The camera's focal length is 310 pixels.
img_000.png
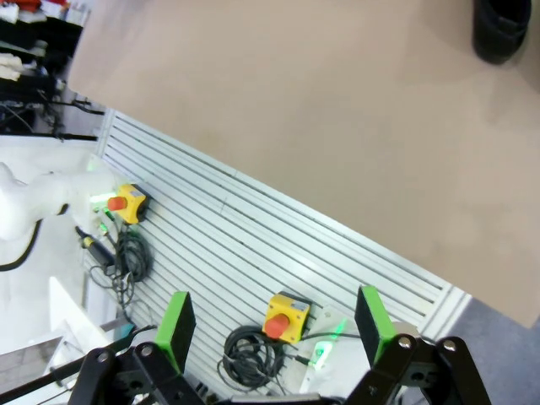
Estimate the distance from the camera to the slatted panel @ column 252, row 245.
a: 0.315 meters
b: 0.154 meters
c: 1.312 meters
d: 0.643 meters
d
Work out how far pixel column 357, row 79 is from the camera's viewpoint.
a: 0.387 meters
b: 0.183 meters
a
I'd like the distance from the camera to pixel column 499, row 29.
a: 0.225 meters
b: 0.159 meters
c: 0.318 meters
a
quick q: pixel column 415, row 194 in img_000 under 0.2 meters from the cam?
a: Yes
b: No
b
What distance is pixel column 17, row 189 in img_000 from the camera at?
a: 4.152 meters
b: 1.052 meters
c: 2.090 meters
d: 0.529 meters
d
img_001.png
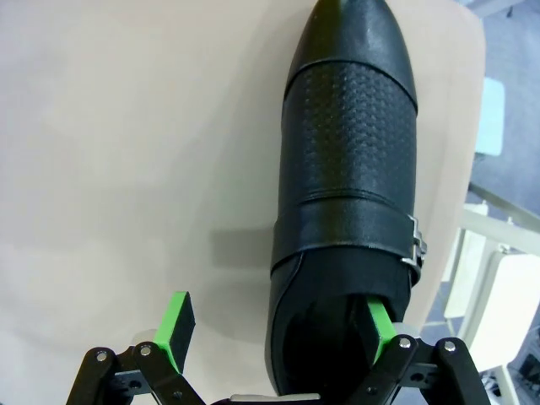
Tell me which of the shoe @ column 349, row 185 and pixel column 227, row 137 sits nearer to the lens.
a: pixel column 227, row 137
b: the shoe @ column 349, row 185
b
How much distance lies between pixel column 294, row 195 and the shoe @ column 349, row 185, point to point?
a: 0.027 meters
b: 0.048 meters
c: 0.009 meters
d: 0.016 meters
a
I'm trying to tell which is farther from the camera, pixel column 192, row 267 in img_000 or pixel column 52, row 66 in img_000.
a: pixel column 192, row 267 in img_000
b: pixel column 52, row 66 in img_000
b
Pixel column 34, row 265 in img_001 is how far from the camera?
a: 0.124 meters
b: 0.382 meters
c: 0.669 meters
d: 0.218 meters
d
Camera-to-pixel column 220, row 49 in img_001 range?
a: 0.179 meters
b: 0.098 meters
a
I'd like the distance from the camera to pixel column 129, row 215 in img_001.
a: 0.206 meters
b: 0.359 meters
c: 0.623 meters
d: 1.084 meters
a
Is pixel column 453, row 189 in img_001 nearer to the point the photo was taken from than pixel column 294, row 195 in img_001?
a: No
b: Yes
a
